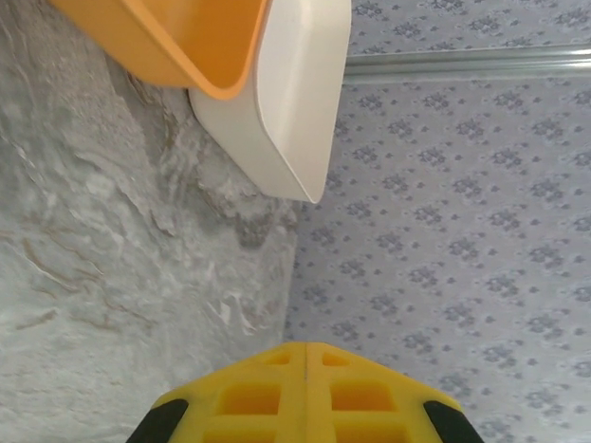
Question: Which is the far one, the spot at pixel (534, 58) or the spot at pixel (134, 137)? Answer in a sentence.
Answer: Between the spot at pixel (134, 137) and the spot at pixel (534, 58), the one that lies farther from the camera is the spot at pixel (534, 58).

Question: The spot at pixel (263, 155) nearer to the lens than the spot at pixel (354, 202)?
Answer: yes

Question: What is the depth value of the spot at pixel (372, 349)? Answer in a sentence.
Answer: The spot at pixel (372, 349) has a depth from the camera of 66.6 centimeters.

Question: Depth estimate for the spot at pixel (582, 14), please. Answer in a sentence.
Answer: From the viewpoint of this photo, the spot at pixel (582, 14) is 58.6 centimeters away.

Question: The spot at pixel (451, 197) is how far from the camera? Answer in a sentence.
Answer: Measured from the camera, the spot at pixel (451, 197) is 68.6 centimeters away.

